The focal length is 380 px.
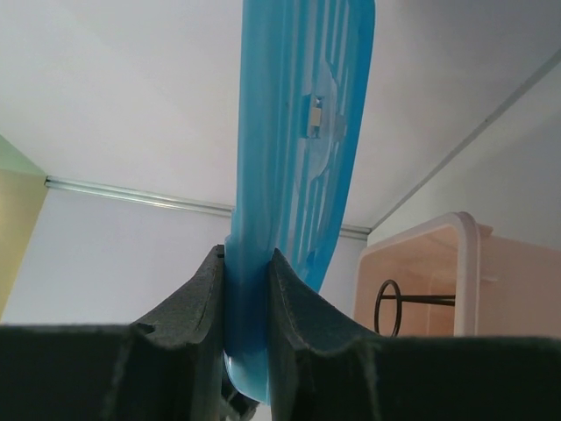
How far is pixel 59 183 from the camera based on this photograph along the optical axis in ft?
3.459

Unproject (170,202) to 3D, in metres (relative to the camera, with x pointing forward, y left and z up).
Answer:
(1.056, 0.315, 0.024)

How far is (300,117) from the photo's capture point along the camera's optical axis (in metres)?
0.135

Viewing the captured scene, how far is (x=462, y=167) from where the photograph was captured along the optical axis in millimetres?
611

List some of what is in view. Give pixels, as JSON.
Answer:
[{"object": "lid", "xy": [297, 131]}, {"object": "ring", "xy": [377, 310]}]

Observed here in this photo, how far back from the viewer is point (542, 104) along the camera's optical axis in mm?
453

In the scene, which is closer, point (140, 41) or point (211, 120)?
point (140, 41)

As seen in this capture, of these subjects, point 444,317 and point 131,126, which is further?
point 131,126

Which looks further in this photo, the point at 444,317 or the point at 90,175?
the point at 90,175

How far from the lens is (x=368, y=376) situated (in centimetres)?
3.2

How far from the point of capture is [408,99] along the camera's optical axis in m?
0.564

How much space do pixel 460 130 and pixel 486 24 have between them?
20.6 centimetres

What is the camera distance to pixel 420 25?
17.40 inches

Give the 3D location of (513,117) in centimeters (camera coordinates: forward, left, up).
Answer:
(50.2, -29.5, 11.8)

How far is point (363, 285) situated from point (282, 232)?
0.433 m

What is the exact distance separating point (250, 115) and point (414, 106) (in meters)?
0.525

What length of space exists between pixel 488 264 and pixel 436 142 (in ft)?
1.361

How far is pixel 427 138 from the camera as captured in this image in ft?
2.121
